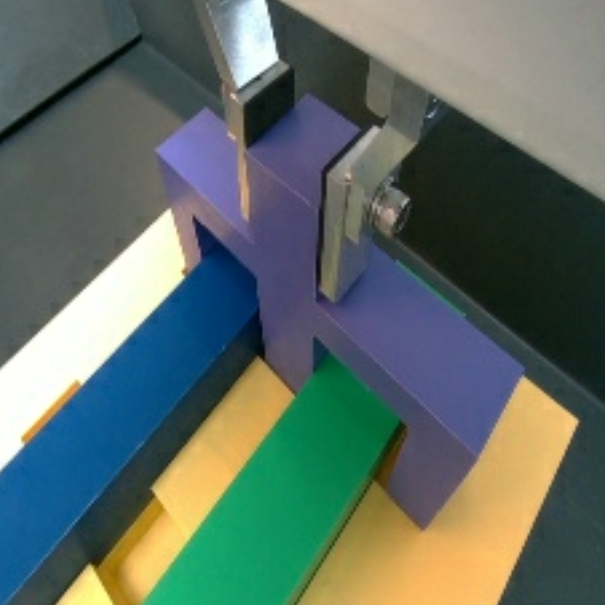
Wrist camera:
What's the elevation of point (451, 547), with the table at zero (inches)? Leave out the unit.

2.1

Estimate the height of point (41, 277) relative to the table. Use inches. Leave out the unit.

0.0

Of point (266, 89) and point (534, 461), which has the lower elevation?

point (534, 461)

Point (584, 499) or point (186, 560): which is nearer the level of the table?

point (584, 499)

